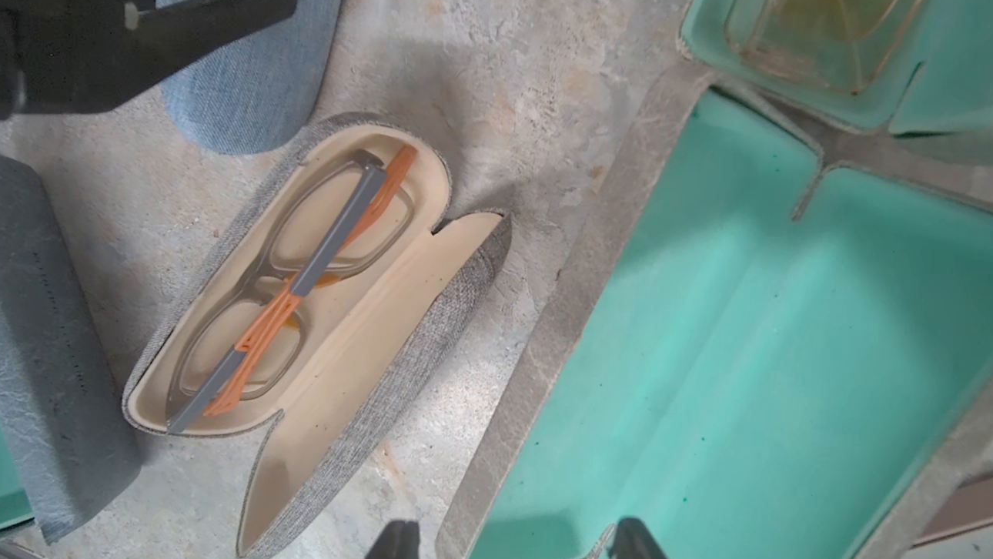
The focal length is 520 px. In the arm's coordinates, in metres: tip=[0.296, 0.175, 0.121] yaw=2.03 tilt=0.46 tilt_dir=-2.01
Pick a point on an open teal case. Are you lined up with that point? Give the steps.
Open teal case: pixel (754, 356)
Going straight down, the gripper lands at: (590, 372)
Offset right in the picture ≈ 0.052 m
Offset up in the picture ≈ 0.006 m
Picture right, in the arm's axes = (cos(yaw), sin(yaw)) = (cos(2.03), sin(2.03)) = (-0.443, 0.896)
Picture up, in the arm's axes = (-sin(yaw), cos(yaw)) = (-0.896, -0.443)
Move = offset right × picture right + offset up × picture up = 0.052 × (-0.443, 0.896) + 0.006 × (-0.896, -0.443) = (-0.028, 0.044) m
New position = tip + move = (0.296, 0.175) + (-0.028, 0.044) = (0.268, 0.219) m
Length of the move = √((-0.028)² + 0.044²) = 0.052 m
Lined up (within 0.02 m)? 0.052 ≥ 0.02, so no
